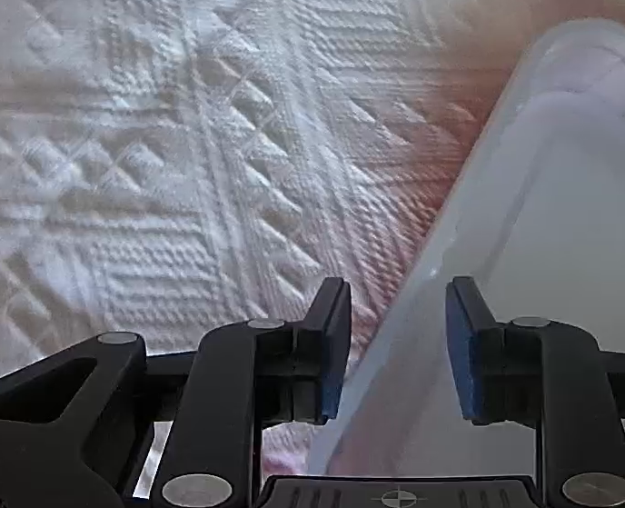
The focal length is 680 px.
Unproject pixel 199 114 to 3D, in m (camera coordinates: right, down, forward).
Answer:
(-0.034, -0.040, 0.196)

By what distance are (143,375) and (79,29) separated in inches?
5.64

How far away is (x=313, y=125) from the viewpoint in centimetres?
19.7

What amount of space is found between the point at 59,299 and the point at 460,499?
146 millimetres

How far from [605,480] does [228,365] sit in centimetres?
5.1

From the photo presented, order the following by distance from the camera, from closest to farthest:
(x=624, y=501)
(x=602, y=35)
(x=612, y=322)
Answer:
1. (x=624, y=501)
2. (x=602, y=35)
3. (x=612, y=322)

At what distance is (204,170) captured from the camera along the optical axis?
0.19 metres

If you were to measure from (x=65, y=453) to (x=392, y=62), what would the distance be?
16.3 cm

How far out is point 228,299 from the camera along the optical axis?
18.7cm

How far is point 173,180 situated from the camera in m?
0.19

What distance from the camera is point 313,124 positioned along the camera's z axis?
0.20 metres

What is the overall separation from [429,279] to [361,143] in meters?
0.04

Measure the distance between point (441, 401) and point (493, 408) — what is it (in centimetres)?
7.8

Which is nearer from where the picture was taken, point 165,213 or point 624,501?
point 624,501

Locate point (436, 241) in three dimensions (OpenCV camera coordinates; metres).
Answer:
(0.034, -0.003, 0.187)

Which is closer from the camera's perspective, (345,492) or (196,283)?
(345,492)

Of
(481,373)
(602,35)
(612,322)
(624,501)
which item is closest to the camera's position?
(624,501)

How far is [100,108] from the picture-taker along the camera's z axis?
195 mm

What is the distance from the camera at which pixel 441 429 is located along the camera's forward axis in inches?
7.18

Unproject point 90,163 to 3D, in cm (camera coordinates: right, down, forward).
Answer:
(-6.6, -2.5, 19.1)

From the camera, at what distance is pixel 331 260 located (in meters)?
0.19

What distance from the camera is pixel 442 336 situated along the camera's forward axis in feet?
0.61

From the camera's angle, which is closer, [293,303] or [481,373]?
[481,373]
